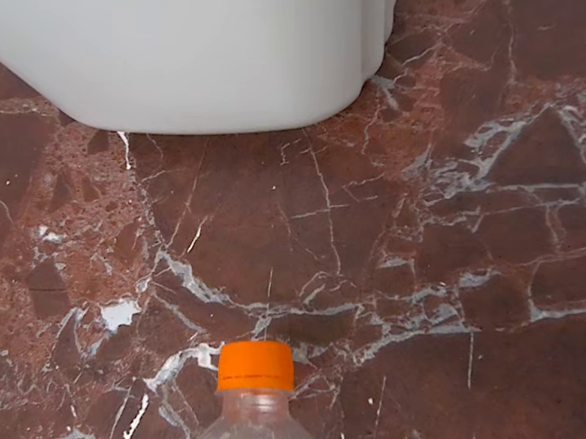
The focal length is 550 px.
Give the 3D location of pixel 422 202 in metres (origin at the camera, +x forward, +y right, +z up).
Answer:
(0.269, 0.062, 0.008)

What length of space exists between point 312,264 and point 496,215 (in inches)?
3.48

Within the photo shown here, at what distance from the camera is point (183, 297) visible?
10.96 inches

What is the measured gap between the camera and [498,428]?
23.3cm

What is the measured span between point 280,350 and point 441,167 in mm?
118

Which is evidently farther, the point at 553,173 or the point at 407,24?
the point at 407,24

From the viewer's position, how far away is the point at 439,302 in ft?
0.83

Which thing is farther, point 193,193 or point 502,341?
point 193,193

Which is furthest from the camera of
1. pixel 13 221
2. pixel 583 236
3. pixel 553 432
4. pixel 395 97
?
pixel 13 221

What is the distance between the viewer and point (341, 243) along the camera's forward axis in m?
0.27

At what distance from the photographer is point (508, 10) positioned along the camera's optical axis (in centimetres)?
29.3

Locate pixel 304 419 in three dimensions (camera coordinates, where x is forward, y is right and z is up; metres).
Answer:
(0.249, 0.005, -0.082)

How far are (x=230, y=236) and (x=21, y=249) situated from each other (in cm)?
12.3

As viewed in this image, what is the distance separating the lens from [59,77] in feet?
0.81

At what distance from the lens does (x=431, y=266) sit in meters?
0.26

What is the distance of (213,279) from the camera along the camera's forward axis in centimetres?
27.8

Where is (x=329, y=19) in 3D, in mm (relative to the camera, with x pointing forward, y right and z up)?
(206, 13, 71)

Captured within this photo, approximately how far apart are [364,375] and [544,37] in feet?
0.61

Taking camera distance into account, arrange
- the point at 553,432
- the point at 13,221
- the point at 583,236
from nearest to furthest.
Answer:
the point at 553,432 < the point at 583,236 < the point at 13,221

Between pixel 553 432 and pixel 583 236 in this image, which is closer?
pixel 553 432

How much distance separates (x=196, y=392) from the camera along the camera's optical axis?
0.26m

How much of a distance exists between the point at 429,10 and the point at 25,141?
0.25 metres
